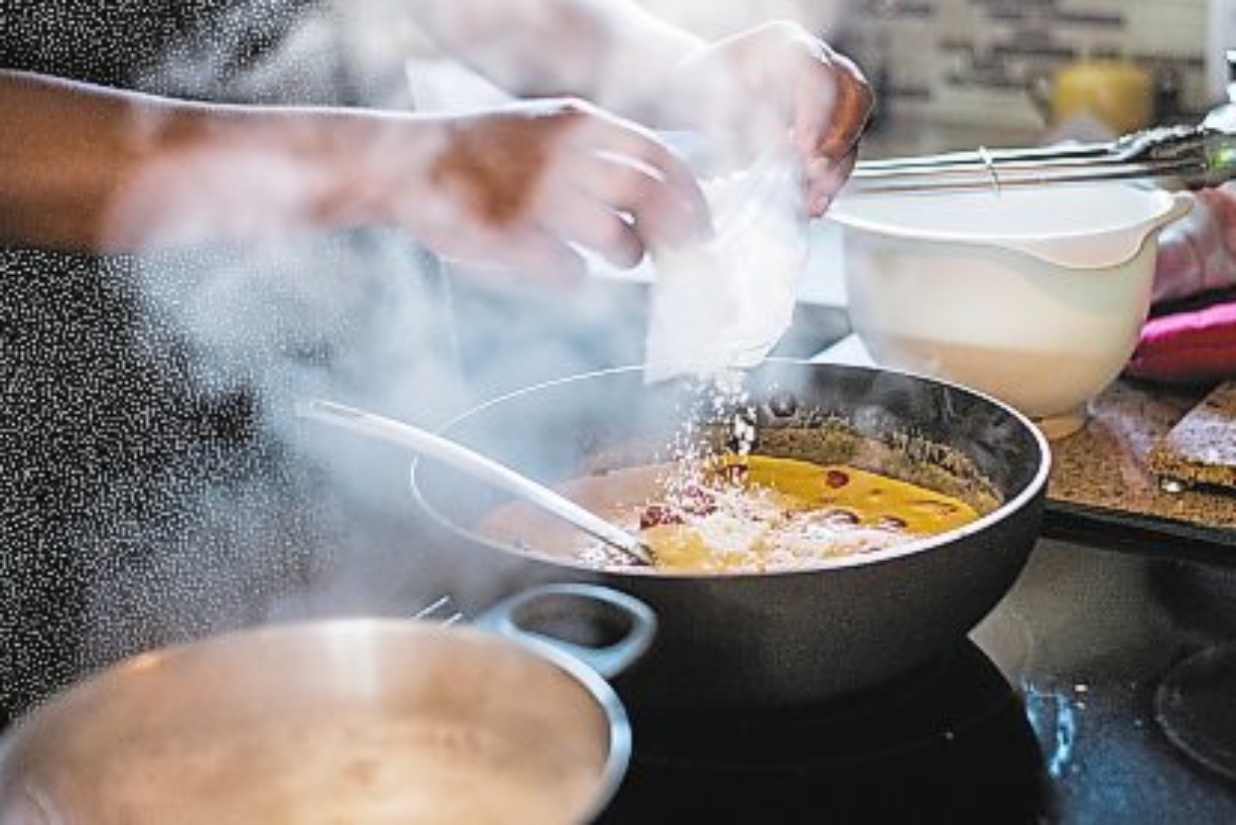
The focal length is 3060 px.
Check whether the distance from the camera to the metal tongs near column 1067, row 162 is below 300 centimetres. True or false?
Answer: true
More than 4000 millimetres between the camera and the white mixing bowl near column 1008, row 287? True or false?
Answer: false
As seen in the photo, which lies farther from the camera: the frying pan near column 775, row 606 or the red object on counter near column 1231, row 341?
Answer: the red object on counter
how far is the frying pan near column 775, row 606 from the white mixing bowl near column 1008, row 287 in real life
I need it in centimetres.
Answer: 42.4 centimetres
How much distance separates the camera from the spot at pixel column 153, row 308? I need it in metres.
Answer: 1.642 metres
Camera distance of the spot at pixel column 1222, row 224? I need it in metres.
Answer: 1.975 metres
